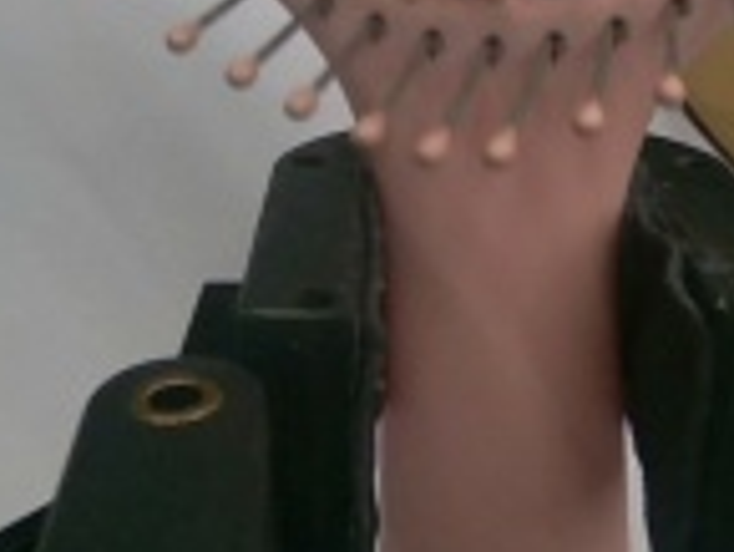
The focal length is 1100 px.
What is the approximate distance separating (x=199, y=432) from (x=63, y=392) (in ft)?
0.403

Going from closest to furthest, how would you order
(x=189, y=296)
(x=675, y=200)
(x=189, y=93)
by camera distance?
(x=675, y=200)
(x=189, y=296)
(x=189, y=93)

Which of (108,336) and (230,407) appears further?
(108,336)

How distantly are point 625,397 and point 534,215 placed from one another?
1.7 centimetres

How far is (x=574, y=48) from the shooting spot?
86 millimetres

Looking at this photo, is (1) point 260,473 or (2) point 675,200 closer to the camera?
(1) point 260,473

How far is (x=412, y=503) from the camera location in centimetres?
9.0

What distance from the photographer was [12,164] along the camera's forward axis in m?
0.208

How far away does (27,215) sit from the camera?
0.662ft

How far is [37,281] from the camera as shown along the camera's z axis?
7.65 inches

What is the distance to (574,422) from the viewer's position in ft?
0.293

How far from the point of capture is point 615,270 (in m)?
0.092

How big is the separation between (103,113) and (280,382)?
0.160 meters

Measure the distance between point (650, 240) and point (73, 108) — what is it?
0.161 meters

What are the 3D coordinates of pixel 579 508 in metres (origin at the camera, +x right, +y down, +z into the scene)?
(0.017, 0.018, 0.090)

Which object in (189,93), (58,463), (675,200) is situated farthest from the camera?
(189,93)

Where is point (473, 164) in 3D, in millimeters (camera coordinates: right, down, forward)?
(9, -9, 89)

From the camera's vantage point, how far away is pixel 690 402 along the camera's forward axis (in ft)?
0.253

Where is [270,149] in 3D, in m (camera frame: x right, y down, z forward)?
(-0.020, -0.027, 0.234)

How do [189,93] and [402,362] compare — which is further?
[189,93]

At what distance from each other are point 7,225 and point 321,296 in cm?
13.6

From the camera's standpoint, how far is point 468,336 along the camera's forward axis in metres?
0.089
